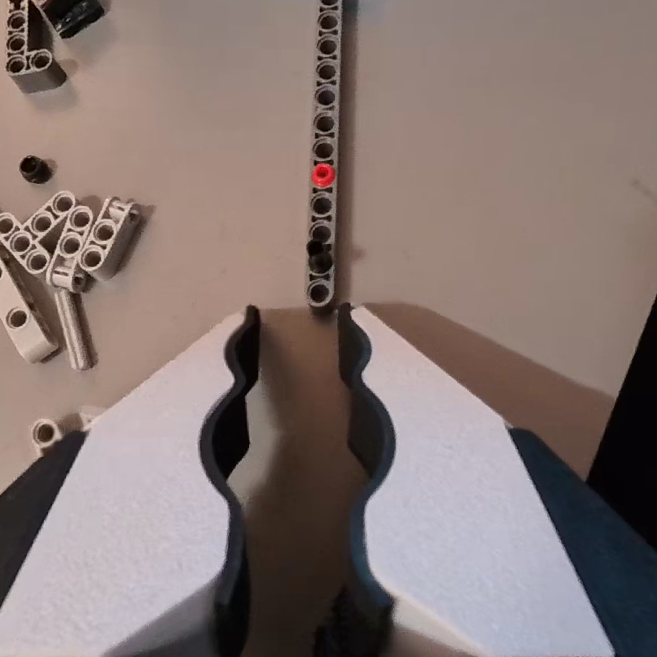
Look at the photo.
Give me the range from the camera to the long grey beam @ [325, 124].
16.8 cm.

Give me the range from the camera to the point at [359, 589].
7.0 cm.

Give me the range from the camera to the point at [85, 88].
18.6 cm.

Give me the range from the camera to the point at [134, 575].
6.8 cm.

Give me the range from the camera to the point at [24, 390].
15.8 cm.

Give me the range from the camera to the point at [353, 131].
17.2 cm.

